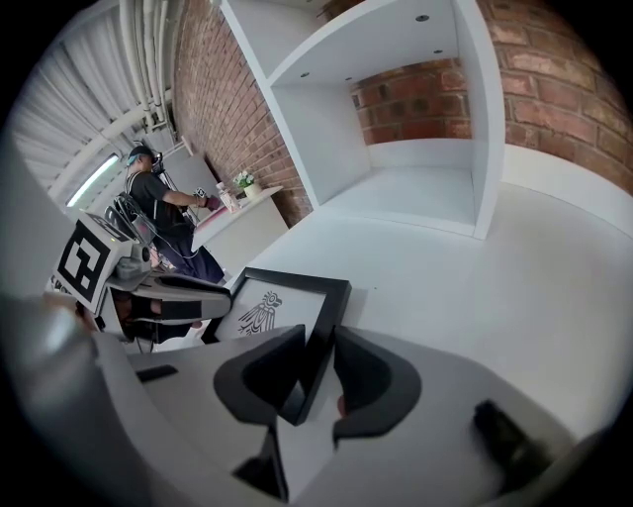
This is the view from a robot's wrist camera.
Prompt: Range to the surface at x=345, y=203? Report lengths in cm.
Response: Approximately 26.4cm

Prompt: Please report the distance between the lens and the surface at x=361, y=300. Report lengths in cm.
Response: Approximately 13.4cm

Prompt: What's the front-to-back distance from the surface at x=336, y=256 to the surface at x=212, y=267, relative to the camera? Report lengths in cm.
Response: Approximately 101.9cm

Prompt: Tell me the distance from the viewpoint to the surface at x=360, y=239. Report lengths in cm.
Response: Approximately 19.8cm

Prompt: The surface at x=294, y=175 nearer to the lens than the surface at x=254, y=330? (Y/N)
Response: N

Prompt: The surface at x=254, y=330 from the surface at x=336, y=256, distance? Report lengths in cm.
Response: Approximately 12.5cm

